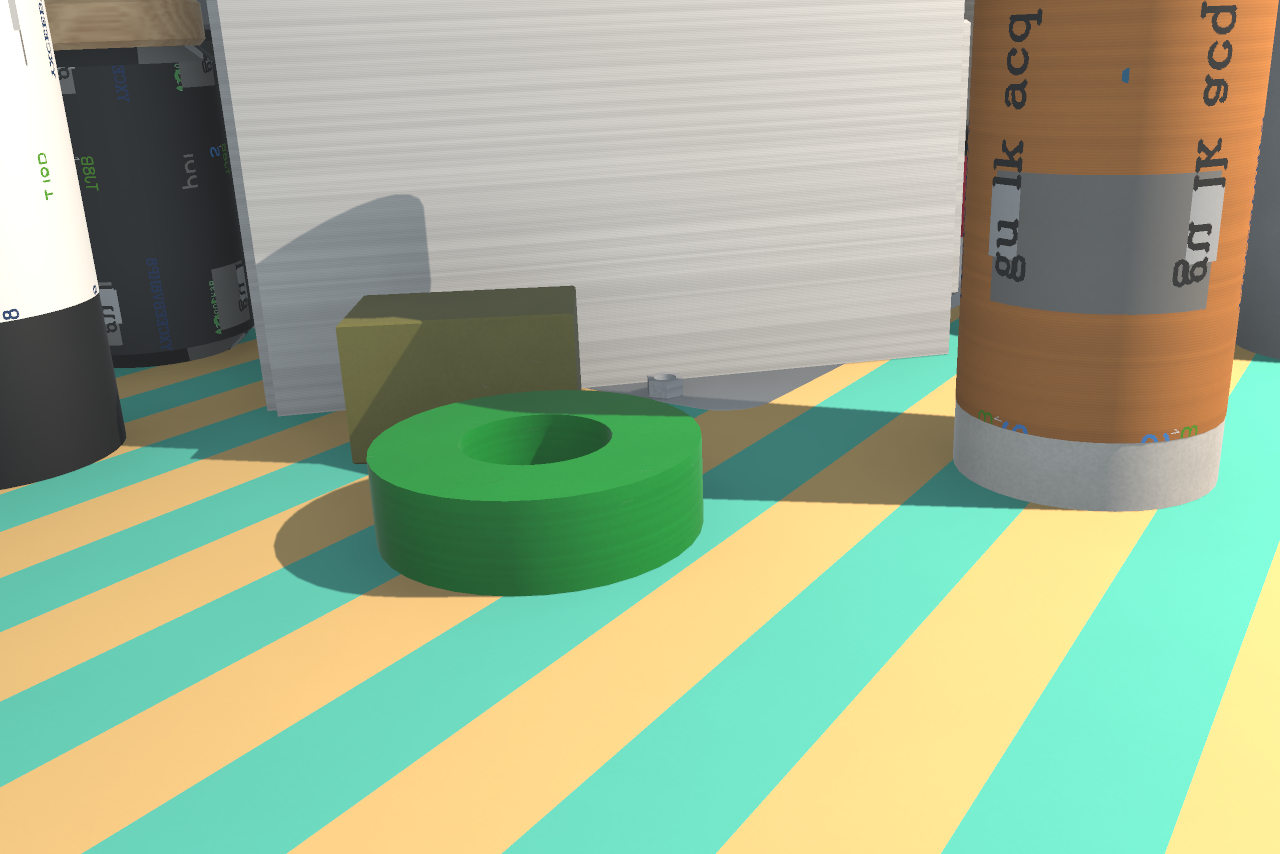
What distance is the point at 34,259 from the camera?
10.82 inches

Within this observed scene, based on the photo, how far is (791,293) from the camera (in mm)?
345

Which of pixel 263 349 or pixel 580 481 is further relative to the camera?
pixel 263 349

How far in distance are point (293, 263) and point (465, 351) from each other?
69mm

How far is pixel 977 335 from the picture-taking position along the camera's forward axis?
0.250 meters

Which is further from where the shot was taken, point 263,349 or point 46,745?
point 263,349

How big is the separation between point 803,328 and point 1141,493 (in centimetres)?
13.0

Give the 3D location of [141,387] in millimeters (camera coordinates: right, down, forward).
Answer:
(-155, -12, 362)

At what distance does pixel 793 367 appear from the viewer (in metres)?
0.352

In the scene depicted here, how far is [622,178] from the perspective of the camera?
0.325m

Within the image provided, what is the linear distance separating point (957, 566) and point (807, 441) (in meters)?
0.076

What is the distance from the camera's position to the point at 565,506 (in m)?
0.211

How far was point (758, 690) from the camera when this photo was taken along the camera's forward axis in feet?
0.595

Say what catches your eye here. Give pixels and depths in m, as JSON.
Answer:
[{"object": "nut", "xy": [665, 385], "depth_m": 0.326}]

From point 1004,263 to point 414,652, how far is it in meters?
0.140

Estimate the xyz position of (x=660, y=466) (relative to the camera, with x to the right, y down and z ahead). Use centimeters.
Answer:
(0.4, 0.8, 22.3)

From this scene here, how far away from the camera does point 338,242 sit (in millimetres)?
316

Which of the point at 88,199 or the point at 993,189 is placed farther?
the point at 88,199
